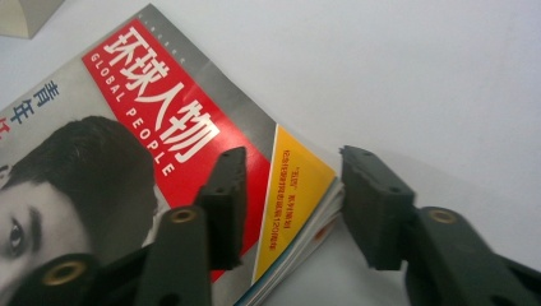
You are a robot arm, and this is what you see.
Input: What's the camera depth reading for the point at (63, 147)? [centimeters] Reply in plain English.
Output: Its depth is about 16.7 cm.
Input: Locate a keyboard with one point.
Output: I can't find the keyboard in this picture.
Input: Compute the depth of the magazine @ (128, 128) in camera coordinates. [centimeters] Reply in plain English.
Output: Around 16.1 cm.
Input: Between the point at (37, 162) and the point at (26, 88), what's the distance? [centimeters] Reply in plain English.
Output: Best guess: 7.8 cm.
